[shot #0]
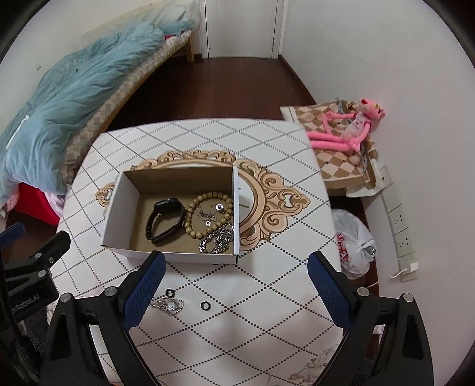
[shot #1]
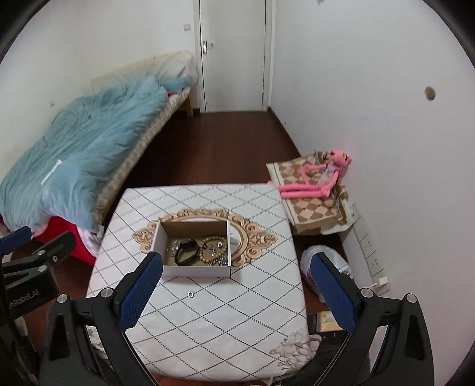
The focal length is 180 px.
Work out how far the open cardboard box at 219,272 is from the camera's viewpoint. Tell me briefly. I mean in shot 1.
The depth is 14.9 inches.
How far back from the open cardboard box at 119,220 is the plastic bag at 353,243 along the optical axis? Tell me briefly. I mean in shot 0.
By about 11.7 inches.
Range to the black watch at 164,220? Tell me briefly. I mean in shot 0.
Close to 11.0 inches.
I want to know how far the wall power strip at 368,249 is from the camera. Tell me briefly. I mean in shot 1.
24.4 inches.
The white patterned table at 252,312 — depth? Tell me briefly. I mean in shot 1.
Depth: 13.7 inches.
